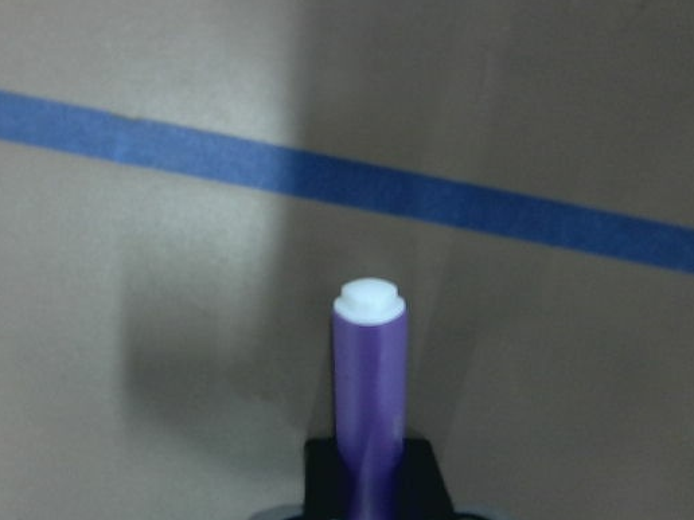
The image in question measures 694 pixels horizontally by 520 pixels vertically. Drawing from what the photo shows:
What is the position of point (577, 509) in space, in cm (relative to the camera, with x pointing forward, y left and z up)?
(17.0, -6.1, -6.7)

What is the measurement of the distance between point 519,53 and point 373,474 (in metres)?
0.100

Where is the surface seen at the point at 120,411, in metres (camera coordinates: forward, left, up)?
(0.152, 0.056, -0.037)

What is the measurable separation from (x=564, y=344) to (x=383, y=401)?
47 mm

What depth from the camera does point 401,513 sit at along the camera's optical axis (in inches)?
6.08

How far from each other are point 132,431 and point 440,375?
78 mm

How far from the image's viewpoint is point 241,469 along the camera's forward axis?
0.159 metres

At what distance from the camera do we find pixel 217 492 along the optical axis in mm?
161

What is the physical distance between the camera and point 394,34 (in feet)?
0.426

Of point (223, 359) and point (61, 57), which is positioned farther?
point (223, 359)

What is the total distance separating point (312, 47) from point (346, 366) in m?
0.070

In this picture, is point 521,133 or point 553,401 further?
point 553,401

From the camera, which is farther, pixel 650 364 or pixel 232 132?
pixel 650 364

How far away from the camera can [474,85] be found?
13.4 cm

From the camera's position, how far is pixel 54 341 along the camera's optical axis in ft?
0.476

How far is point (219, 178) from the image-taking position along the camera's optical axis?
0.136 metres

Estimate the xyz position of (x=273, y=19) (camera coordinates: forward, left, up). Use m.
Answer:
(0.127, 0.015, 0.050)

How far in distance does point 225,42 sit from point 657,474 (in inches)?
6.02

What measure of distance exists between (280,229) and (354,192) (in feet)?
0.061

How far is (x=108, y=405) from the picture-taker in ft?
0.495

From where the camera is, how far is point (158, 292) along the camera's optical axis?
14.3 centimetres
